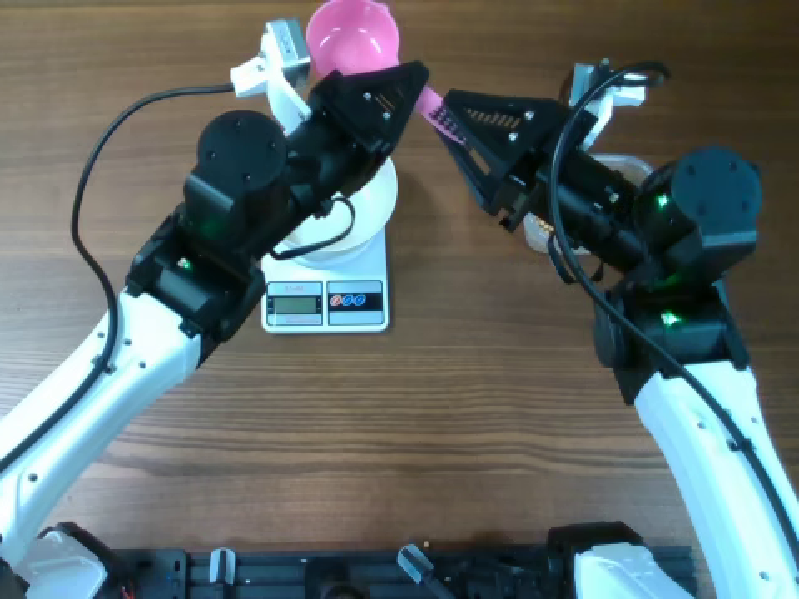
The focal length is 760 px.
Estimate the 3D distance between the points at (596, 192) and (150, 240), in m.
0.320
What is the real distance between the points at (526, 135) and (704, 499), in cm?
27.1
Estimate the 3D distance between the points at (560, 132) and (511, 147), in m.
0.051
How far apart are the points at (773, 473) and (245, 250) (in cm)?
35.1
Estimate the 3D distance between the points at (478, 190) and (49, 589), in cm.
45.1
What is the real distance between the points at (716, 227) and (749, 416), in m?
0.123
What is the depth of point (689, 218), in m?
0.463
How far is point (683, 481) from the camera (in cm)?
49.3
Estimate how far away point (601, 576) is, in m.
0.633
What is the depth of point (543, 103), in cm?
55.3
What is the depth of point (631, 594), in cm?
59.1
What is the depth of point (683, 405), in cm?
48.6
